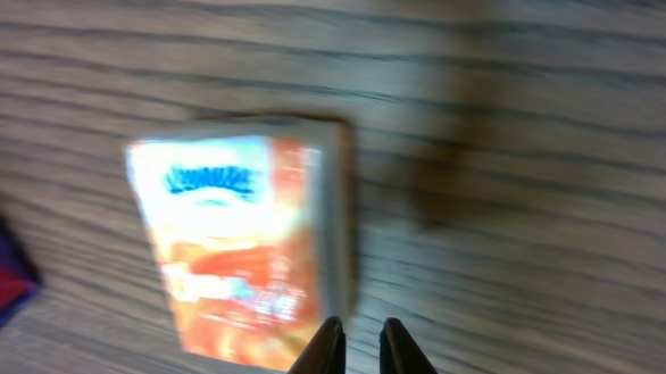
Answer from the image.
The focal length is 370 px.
the snack packet @ (x=235, y=180) lateral side relative to the gripper: Left
Hand cam up/down from the gripper's centerline for the snack packet @ (x=235, y=180): Up
tool tip to the snack packet @ (x=235, y=180) along axis: 0.015 metres
